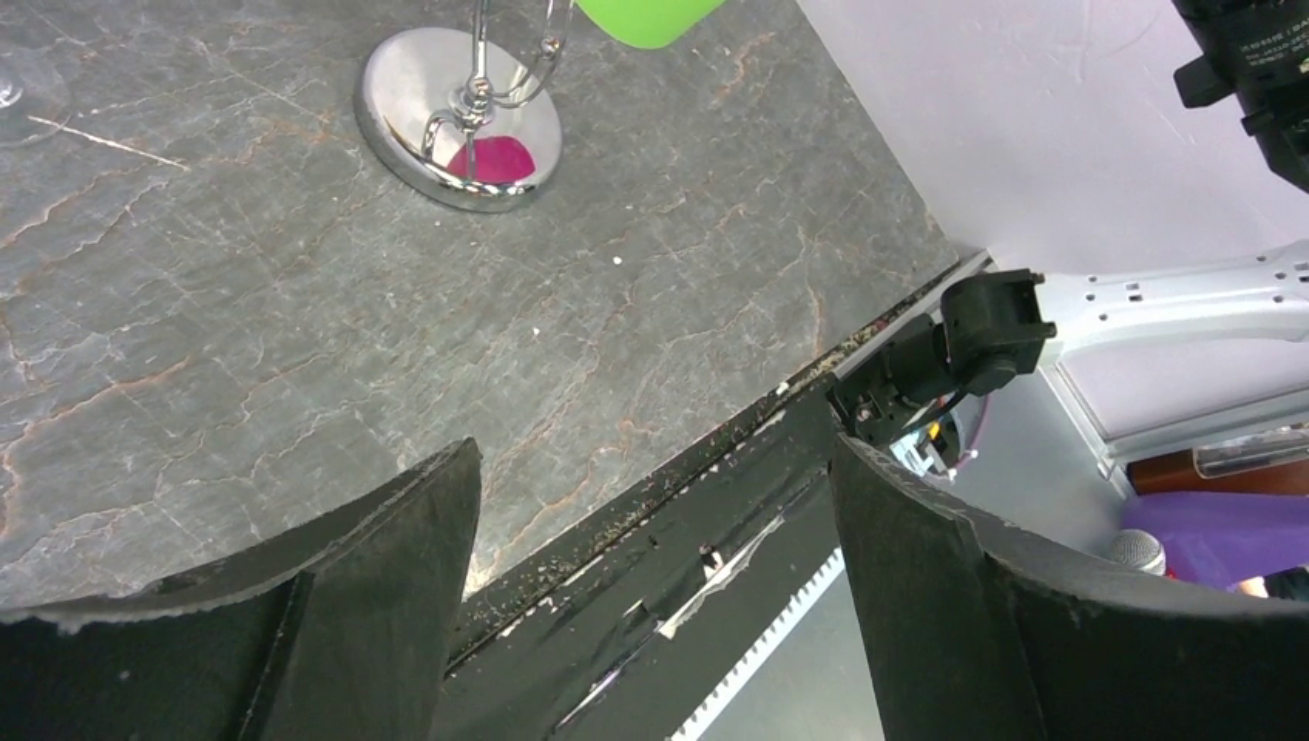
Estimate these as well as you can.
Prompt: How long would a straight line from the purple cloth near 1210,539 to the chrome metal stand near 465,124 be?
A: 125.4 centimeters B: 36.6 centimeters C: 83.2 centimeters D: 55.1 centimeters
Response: C

